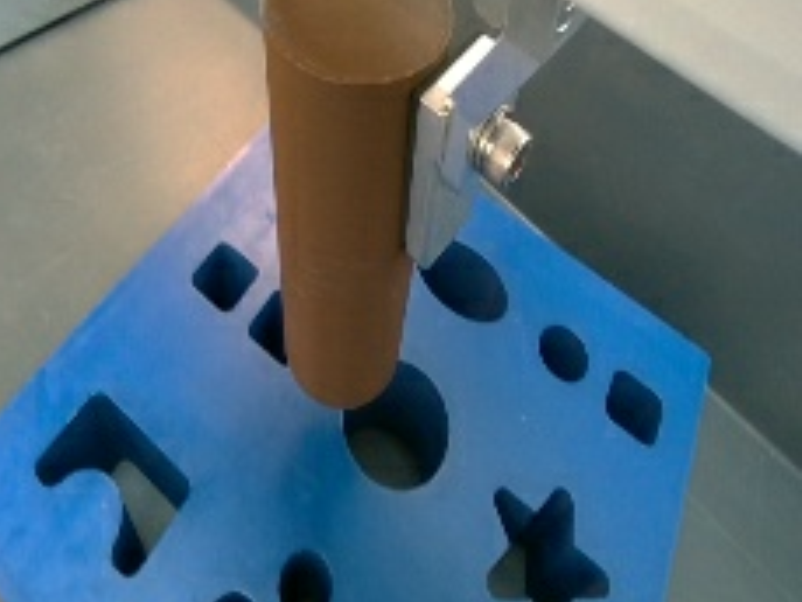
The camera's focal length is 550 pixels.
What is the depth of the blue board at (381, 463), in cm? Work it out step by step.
Real size ≈ 26.0 cm
Edge pixels: (18, 394), (678, 521)
Size in the image = √((678 − 18)² + (521 − 394)²) = 672 px
Depth = focal length × real size ÷ size in the image = 550 × 26.0 ÷ 672 = 21.3 cm
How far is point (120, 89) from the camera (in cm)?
36.4
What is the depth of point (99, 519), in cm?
19.0
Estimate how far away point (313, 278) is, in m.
0.139
